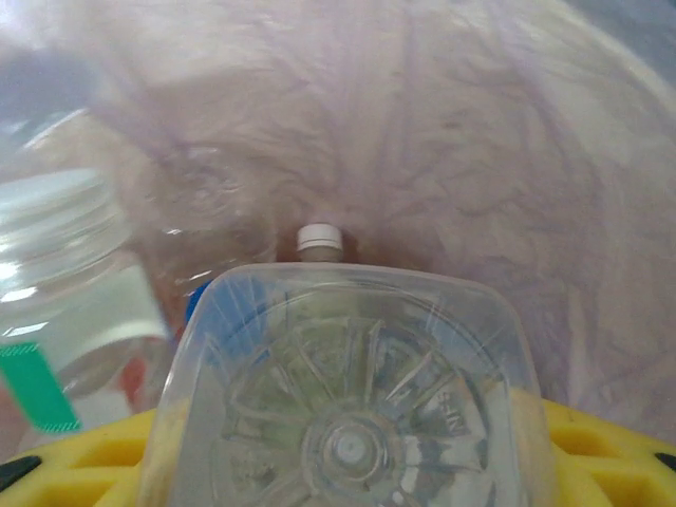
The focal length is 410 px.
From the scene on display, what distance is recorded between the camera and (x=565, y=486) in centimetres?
5.4

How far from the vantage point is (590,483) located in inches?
2.20
